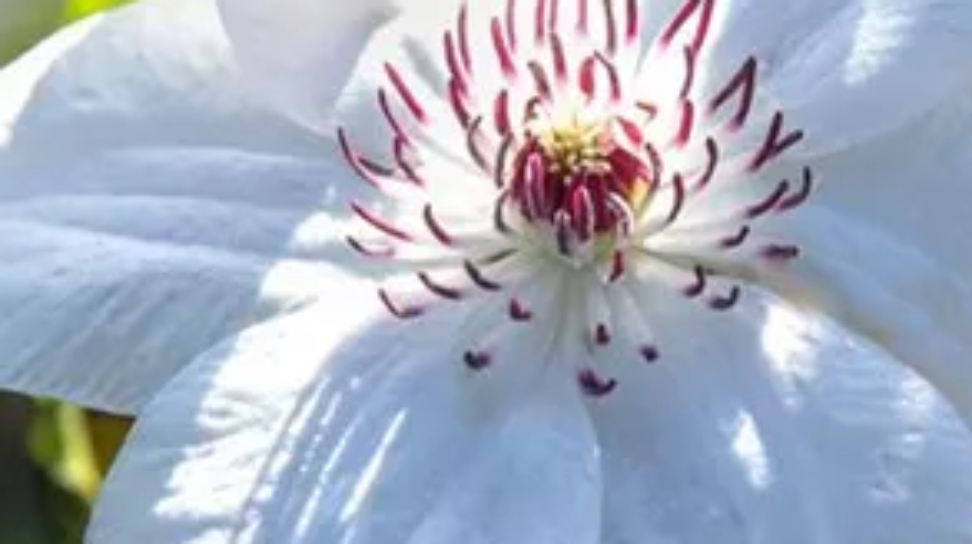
### Find the depth of the flower center located at (572, 170). Report lengths in cm. Tell me briefly.
Maybe 47.2cm.

